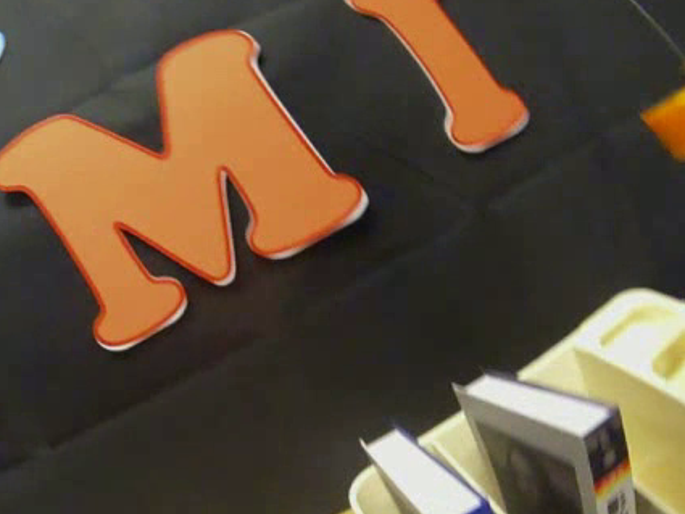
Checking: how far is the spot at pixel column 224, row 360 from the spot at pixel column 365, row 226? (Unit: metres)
0.269 m
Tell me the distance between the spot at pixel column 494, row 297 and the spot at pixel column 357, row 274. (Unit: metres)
0.220 m
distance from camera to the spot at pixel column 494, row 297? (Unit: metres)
0.743 m
